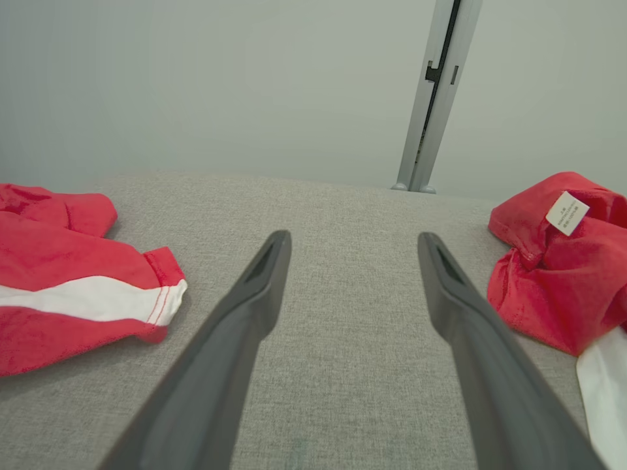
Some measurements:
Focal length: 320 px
the spot at pixel (493, 156) distance to camera = 670 mm
measured depth of the spot at pixel (369, 425) = 174 mm
measured depth of the spot at pixel (334, 319) = 229 mm
the spot at pixel (18, 160) vs the spot at pixel (126, 211) closest = the spot at pixel (126, 211)
direct distance the spot at pixel (533, 302)–the spot at pixel (126, 211) = 381 mm
